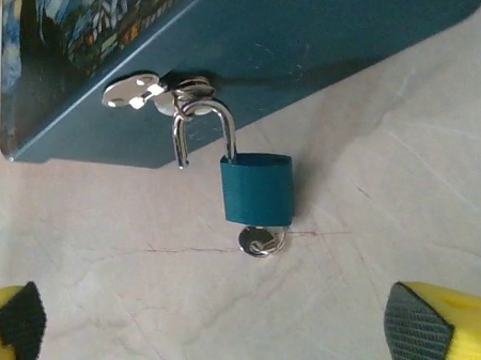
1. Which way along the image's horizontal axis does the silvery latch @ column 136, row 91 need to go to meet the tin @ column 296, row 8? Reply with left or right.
Right
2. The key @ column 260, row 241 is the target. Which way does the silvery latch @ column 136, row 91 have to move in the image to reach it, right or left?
Right
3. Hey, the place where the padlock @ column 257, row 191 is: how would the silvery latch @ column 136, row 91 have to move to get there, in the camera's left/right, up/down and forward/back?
Right by 0.037 meters; down by 0.031 meters; forward by 0.015 meters
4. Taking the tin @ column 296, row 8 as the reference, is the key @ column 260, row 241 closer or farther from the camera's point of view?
Farther
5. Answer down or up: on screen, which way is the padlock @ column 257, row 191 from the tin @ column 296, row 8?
Down
